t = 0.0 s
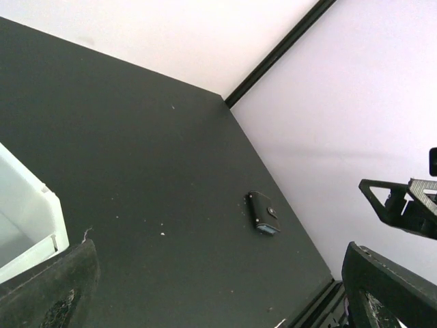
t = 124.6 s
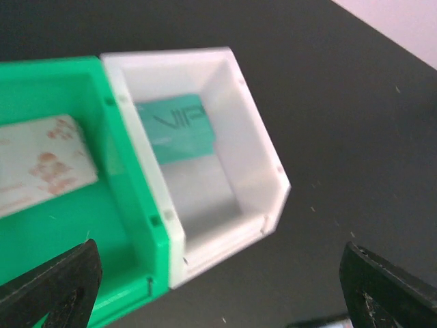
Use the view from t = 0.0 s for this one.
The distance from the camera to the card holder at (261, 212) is 25.8 inches.
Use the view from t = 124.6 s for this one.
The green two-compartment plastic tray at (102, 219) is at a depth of 9.1 inches.
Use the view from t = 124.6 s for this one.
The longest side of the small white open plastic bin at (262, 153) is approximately 7.3 inches.
